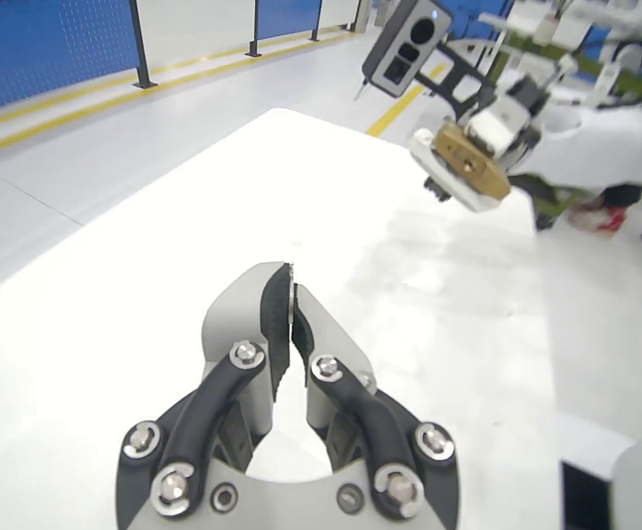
The spot at pixel (504, 330) has a depth from the camera of 38 centimeters.
The distance between the lens and the spot at pixel (9, 21) is 126 centimeters.
From the viewpoint of this photo, the spot at pixel (150, 21) is 199 centimeters away.
From the spot at pixel (9, 21) to the spot at pixel (260, 50) it is 247 centimeters.
Judging by eye, the spot at pixel (260, 50) is 329 centimeters from the camera.
Of the pair the spot at pixel (181, 139) and the spot at pixel (48, 212), the one farther out is the spot at pixel (181, 139).
The scene depth at the spot at pixel (180, 329) is 29 centimeters.
